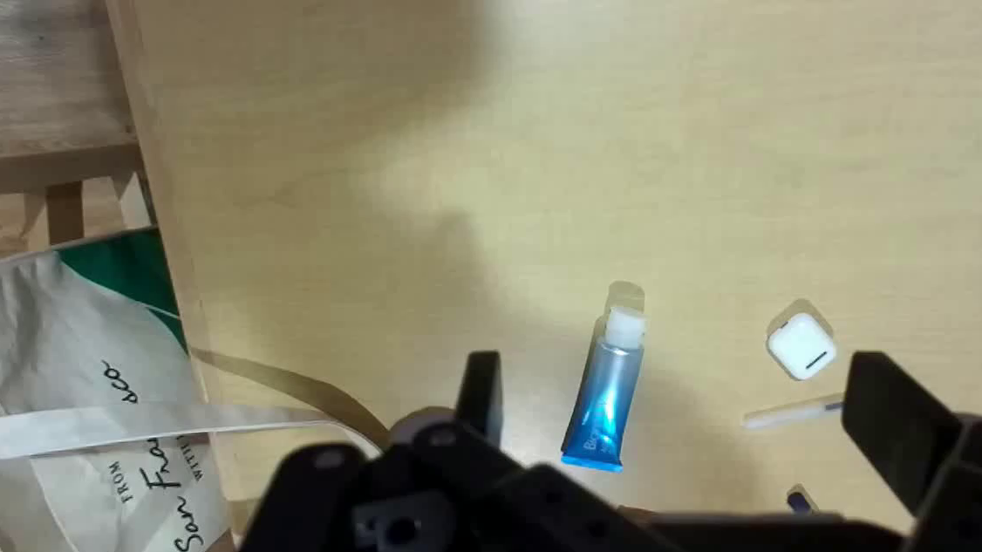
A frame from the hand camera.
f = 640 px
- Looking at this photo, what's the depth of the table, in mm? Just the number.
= 501
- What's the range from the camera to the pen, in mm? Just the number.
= 571
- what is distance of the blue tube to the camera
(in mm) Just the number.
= 531
